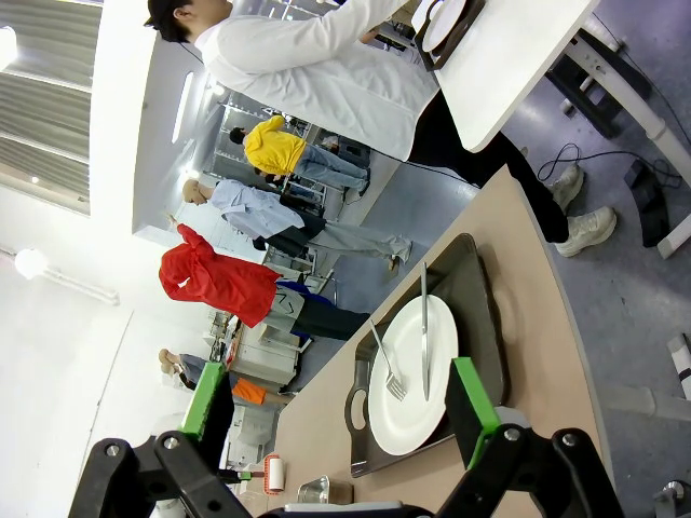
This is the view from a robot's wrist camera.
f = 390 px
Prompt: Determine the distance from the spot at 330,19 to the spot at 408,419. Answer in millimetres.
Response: about 874 millimetres

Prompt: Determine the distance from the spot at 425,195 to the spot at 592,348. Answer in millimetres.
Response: about 1924 millimetres

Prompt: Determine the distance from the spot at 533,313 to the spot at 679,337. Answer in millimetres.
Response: about 913 millimetres

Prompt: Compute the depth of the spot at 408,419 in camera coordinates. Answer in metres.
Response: about 0.563 metres

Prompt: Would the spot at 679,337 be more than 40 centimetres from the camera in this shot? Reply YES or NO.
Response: YES

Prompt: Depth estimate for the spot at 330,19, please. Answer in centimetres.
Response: about 81.2 centimetres

